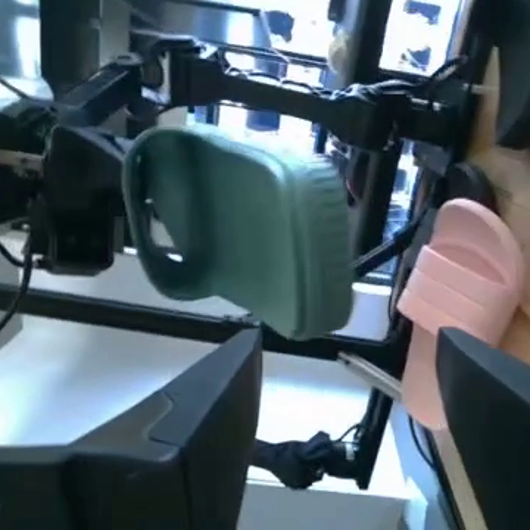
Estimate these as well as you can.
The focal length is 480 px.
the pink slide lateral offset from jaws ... 0.126 metres to the right
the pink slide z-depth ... 0.428 metres
